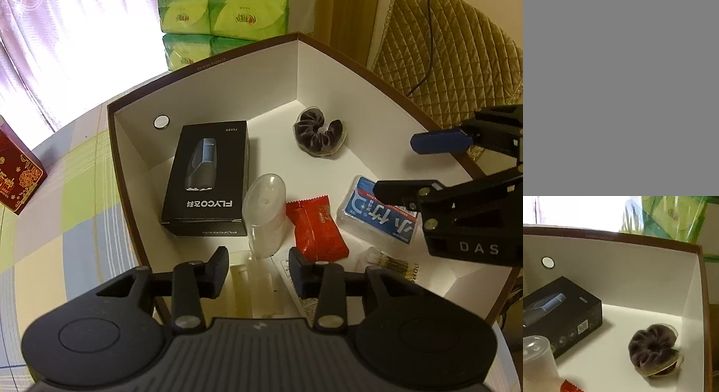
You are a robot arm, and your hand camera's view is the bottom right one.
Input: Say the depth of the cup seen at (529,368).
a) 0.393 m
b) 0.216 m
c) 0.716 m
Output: b
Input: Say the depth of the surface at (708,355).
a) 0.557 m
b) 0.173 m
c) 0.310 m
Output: b
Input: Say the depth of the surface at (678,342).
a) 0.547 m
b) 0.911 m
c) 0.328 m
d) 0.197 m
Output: c
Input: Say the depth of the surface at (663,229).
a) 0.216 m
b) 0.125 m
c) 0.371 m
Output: c
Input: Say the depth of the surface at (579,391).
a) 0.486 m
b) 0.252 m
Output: b
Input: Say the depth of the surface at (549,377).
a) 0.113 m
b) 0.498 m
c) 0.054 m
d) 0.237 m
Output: d
